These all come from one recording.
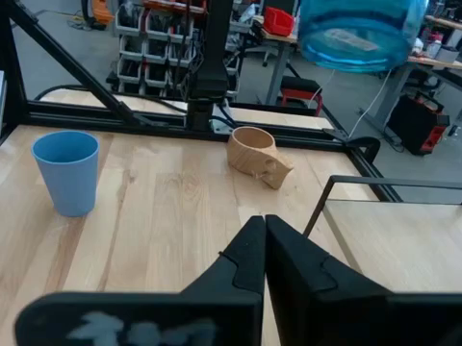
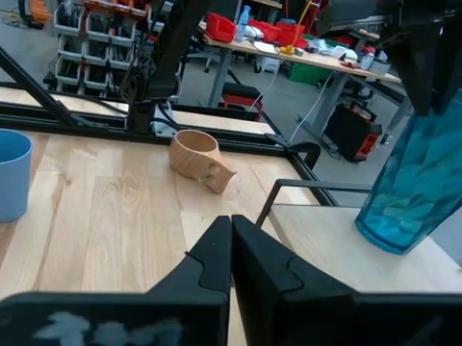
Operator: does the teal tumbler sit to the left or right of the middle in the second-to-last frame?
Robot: right
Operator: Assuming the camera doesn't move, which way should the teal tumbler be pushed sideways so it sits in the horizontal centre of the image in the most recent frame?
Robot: left
